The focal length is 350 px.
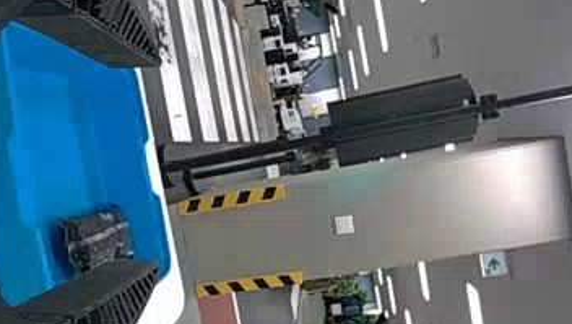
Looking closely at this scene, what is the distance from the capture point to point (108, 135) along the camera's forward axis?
525mm

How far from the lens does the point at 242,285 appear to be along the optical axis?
101.00 inches

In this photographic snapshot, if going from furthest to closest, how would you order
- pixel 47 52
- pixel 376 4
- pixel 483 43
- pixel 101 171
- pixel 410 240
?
pixel 376 4 → pixel 483 43 → pixel 410 240 → pixel 101 171 → pixel 47 52

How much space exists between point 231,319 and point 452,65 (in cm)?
345.0

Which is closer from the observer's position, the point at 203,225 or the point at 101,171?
the point at 101,171

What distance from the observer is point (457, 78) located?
1766mm

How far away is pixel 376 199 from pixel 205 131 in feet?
6.17

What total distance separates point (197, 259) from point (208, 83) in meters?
2.08

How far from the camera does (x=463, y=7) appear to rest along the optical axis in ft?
11.18

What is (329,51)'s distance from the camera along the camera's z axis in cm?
1040.6

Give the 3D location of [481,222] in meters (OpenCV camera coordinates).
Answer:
(1.346, 0.414, 2.405)

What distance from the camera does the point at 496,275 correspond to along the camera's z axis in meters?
3.62

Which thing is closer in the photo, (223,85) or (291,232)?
(291,232)

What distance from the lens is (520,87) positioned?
2691mm

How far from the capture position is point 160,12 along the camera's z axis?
286.6cm

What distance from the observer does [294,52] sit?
9843 mm

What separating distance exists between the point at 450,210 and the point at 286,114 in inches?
306.27

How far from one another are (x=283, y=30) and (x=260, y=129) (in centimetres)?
378.1

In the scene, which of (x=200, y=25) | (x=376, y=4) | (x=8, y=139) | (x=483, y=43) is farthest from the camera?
(x=376, y=4)

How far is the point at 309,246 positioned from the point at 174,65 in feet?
6.17

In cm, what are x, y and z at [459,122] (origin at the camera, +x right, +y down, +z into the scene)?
(85.0, -19.2, 172.1)

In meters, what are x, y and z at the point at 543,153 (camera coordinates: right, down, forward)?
(1.739, -0.055, 2.352)
